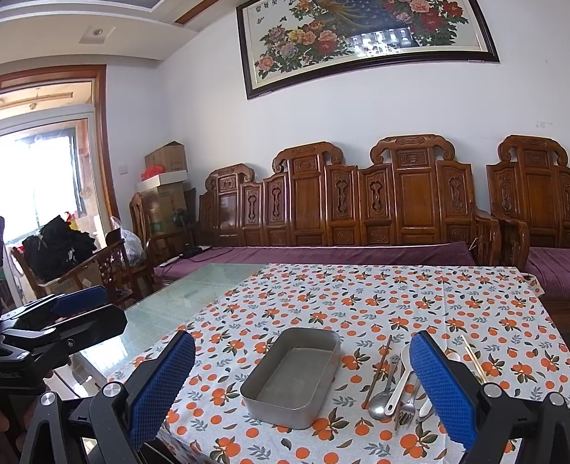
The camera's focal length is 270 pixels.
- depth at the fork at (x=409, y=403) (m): 0.3
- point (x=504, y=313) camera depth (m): 0.5
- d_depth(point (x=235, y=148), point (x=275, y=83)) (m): 0.3
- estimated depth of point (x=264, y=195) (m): 2.0
